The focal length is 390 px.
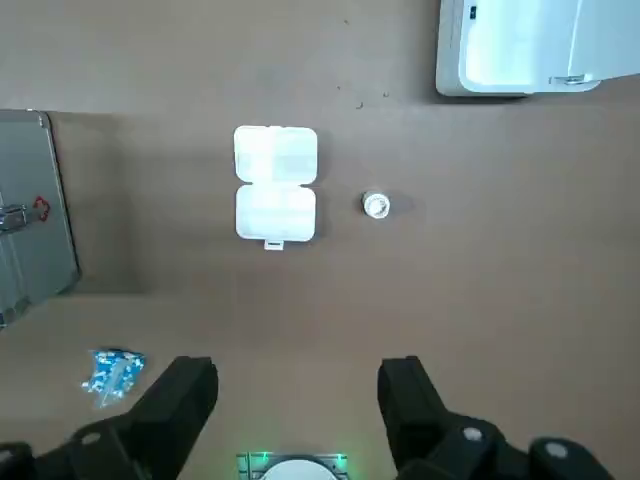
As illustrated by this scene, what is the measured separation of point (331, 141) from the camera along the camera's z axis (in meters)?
0.525

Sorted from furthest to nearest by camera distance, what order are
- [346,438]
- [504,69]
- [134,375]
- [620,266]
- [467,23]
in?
[346,438], [134,375], [620,266], [504,69], [467,23]

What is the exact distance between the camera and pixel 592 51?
1.286 feet

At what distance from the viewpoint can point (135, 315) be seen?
0.612 m

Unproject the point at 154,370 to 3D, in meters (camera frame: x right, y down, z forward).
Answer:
(-0.282, 0.211, 0.643)

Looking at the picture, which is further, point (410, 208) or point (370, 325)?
point (370, 325)

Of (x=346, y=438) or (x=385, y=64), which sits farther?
(x=346, y=438)

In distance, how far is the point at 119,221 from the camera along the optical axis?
56.6 centimetres

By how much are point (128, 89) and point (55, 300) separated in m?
0.352

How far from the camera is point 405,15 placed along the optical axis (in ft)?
1.566

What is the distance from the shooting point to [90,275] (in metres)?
0.593

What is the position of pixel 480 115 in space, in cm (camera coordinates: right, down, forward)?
(20.9, -17.1, 51.1)

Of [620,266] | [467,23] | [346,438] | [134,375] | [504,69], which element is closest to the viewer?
[467,23]

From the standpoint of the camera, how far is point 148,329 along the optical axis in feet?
2.031

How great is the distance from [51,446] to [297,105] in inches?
29.23

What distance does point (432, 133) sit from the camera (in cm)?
51.9

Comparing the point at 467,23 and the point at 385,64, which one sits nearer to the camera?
the point at 467,23

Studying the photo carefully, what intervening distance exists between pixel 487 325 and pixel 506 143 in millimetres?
277

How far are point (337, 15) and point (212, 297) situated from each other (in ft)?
1.416

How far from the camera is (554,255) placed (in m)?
0.566

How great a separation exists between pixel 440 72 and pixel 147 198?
43.0 cm

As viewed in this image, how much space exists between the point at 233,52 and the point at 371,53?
0.581 feet

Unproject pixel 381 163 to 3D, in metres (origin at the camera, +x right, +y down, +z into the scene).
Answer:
(0.080, -0.111, 0.533)
